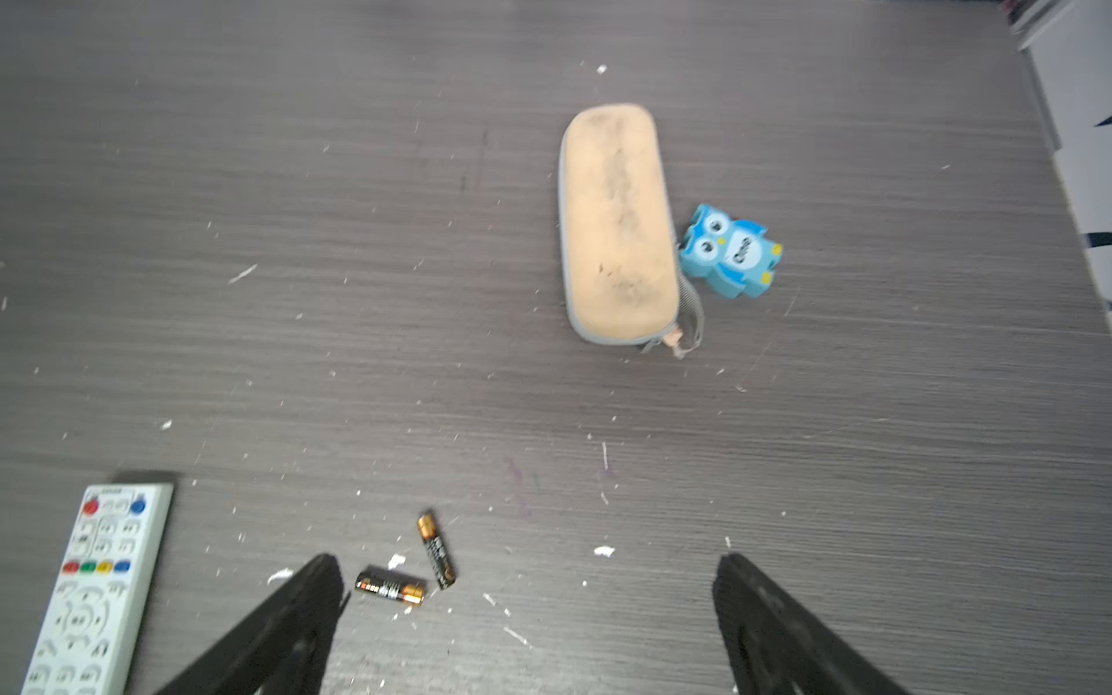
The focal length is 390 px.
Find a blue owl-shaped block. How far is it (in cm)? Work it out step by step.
Location: (727, 252)
Endpoints: (717, 291), (743, 220)
Size in pixels = √((743 − 717)² + (291 − 220)²) = 76 px
Real size ≈ 5.5 cm
Depth = focal length × real size / size in pixels = 390 × 5.5 / 76 = 28.2 cm
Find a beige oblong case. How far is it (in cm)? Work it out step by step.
Location: (615, 215)
Endpoints: (606, 105), (627, 344)
Size in pixels = √((627 − 606)² + (344 − 105)²) = 240 px
Real size ≈ 17.6 cm
Depth = focal length × real size / size in pixels = 390 × 17.6 / 240 = 28.6 cm
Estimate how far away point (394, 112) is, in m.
0.355
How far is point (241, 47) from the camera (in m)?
0.379
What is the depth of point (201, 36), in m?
0.384
